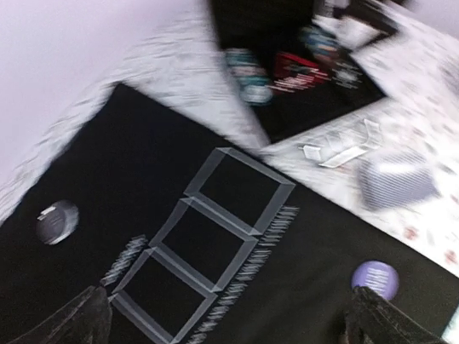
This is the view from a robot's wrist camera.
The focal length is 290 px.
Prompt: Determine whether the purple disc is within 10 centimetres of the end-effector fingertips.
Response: No.

